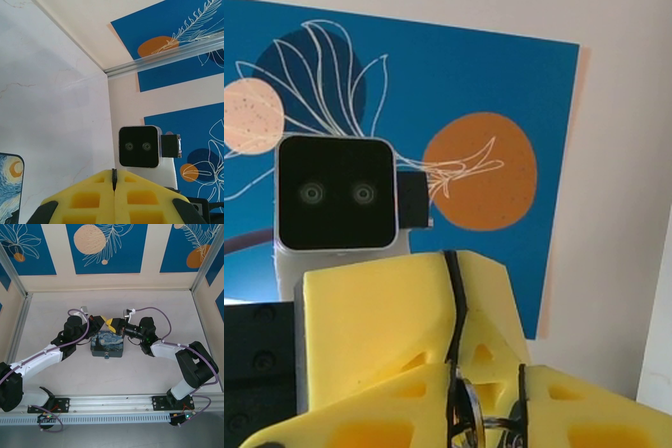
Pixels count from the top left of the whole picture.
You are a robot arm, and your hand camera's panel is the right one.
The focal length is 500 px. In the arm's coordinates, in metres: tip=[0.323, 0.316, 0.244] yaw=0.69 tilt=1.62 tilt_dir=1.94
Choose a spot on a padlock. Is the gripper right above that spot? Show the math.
Padlock: at (479, 425)
Going straight down, the gripper lands at: (490, 389)
Error right in the picture ≈ -0.011 m
Error up in the picture ≈ 0.005 m (measured parallel to the ground, though from here the point appears below the landing spot)
Picture right, in the arm's axes = (cos(yaw), sin(yaw)) = (cos(0.69), sin(0.69)) = (0.771, 0.637)
Picture up, in the arm's axes = (-sin(yaw), cos(yaw)) = (-0.637, 0.771)
Move = error right × picture right + error up × picture up = -0.011 × (0.771, 0.637) + 0.005 × (-0.637, 0.771) = (-0.012, -0.003) m
Target = tip + move = (0.323, 0.316) + (-0.012, -0.003) = (0.311, 0.313) m
Distance to move = √((-0.012)² + (-0.003)²) = 0.012 m
Lined up (within 0.02 m)? 0.012 < 0.02, so yes
